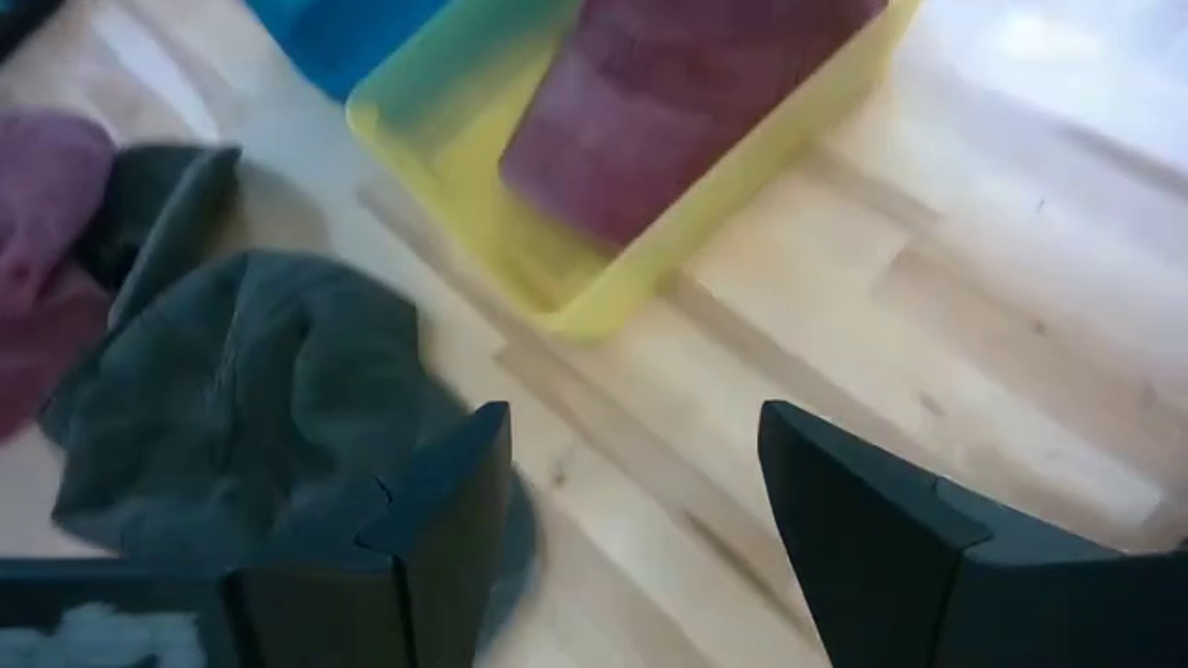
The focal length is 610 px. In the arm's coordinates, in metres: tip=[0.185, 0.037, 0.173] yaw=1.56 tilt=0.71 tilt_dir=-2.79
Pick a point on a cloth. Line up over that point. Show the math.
Cloth: pixel (56, 147)
Going straight down, the gripper lands at: (735, 489)
Offset right in the picture ≈ -0.387 m
Offset up in the picture ≈ 0.204 m
Picture right, in the arm's axes = (cos(yaw), sin(yaw)) = (cos(1.56), sin(1.56)) = (0.011, 1.000)
Picture up, in the arm's axes = (-sin(yaw), cos(yaw)) = (-1.000, 0.011)
Move = offset right × picture right + offset up × picture up = -0.387 × (0.011, 1.000) + 0.204 × (-1.000, 0.011) = (-0.208, -0.385) m
New position = tip + move = (0.185, 0.037) + (-0.208, -0.385) = (-0.023, -0.348) m
Length of the move = √((-0.208)² + (-0.385)²) = 0.438 m
Lined up before the move (within 0.02 m)? 0.438 ≥ 0.02, so no
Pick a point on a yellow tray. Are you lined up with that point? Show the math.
Yellow tray: pixel (439, 102)
Going straight down, the gripper lands at: (735, 489)
Offset right in the picture ≈ -0.166 m
Offset up in the picture ≈ 0.238 m
Picture right, in the arm's axes = (cos(yaw), sin(yaw)) = (cos(1.56), sin(1.56)) = (0.011, 1.000)
Picture up, in the arm's axes = (-sin(yaw), cos(yaw)) = (-1.000, 0.011)
Move = offset right × picture right + offset up × picture up = -0.166 × (0.011, 1.000) + 0.238 × (-1.000, 0.011) = (-0.240, -0.163) m
New position = tip + move = (0.185, 0.037) + (-0.240, -0.163) = (-0.055, -0.126) m
Length of the move = √((-0.240)² + (-0.163)²) = 0.290 m
Lined up (within 0.02 m)? 0.290 ≥ 0.02, so no
